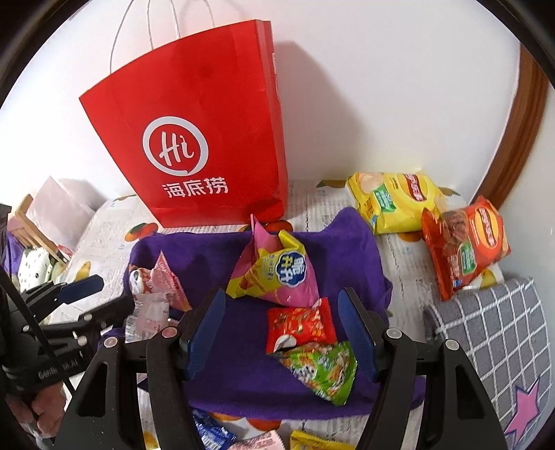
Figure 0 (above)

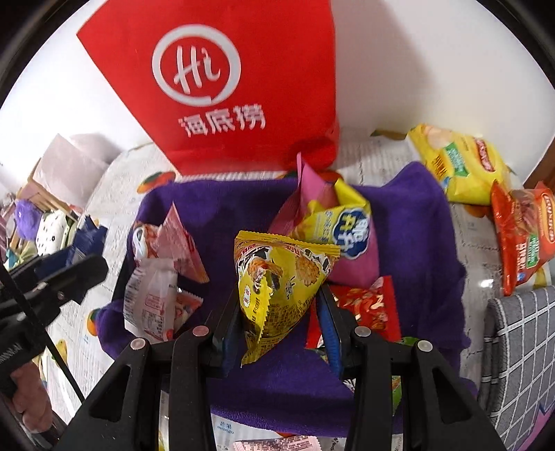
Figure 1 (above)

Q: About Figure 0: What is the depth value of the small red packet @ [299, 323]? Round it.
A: 20 centimeters
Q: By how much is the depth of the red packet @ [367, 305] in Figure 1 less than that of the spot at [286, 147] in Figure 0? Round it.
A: 20 centimeters
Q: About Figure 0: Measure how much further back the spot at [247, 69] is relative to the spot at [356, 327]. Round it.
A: 5 centimeters
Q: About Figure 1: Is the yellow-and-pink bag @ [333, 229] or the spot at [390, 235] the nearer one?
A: the yellow-and-pink bag @ [333, 229]
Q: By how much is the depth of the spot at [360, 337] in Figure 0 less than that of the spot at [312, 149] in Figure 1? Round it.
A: 13 centimeters
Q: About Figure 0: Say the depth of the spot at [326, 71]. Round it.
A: 23 centimeters
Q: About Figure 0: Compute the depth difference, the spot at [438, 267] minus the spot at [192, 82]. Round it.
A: 8 centimeters
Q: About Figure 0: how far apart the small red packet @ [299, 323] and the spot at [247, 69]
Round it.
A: 24 centimeters
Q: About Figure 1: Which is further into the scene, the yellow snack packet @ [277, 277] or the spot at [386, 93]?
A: the spot at [386, 93]
